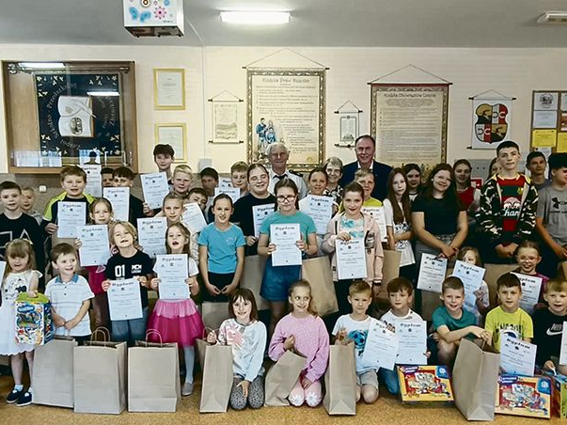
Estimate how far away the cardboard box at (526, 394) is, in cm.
270.3
